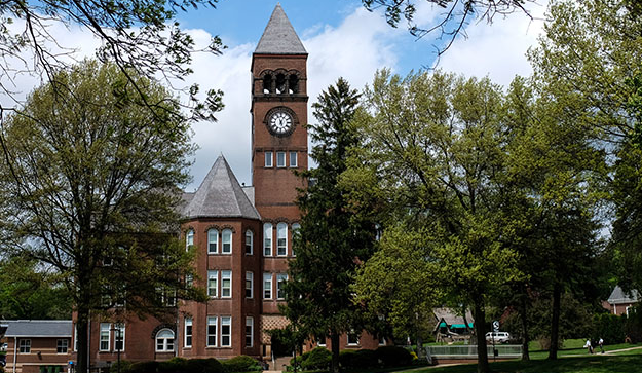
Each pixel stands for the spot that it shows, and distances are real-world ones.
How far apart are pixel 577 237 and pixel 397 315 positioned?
1064cm

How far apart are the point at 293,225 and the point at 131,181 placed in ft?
66.6

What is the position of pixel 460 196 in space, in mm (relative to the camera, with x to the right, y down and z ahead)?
(6172, 454, 31628)

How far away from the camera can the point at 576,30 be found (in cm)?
2800

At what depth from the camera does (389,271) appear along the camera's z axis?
30.2 m

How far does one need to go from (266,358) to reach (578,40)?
107 feet

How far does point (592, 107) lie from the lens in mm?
27579

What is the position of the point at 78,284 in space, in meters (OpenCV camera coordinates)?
(-11.58, 4.66, 34.98)

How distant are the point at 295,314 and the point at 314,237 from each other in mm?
4456

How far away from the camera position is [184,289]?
36.2 meters

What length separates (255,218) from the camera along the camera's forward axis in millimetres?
53592

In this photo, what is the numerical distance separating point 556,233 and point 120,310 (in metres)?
21.3

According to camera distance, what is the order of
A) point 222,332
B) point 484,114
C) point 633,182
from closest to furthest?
point 633,182
point 484,114
point 222,332

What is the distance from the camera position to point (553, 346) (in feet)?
125

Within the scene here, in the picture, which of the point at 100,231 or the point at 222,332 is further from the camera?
the point at 222,332

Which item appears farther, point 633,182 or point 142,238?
point 142,238

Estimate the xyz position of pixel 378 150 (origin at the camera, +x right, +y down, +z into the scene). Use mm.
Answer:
(2625, -1639, 32752)

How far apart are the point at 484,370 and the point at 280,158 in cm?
2741

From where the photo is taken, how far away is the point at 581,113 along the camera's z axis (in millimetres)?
27273

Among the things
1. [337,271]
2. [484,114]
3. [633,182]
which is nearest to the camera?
[633,182]

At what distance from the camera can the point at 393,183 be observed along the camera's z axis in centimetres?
3262

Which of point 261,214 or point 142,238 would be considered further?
point 261,214

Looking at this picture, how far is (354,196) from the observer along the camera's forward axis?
3313 centimetres
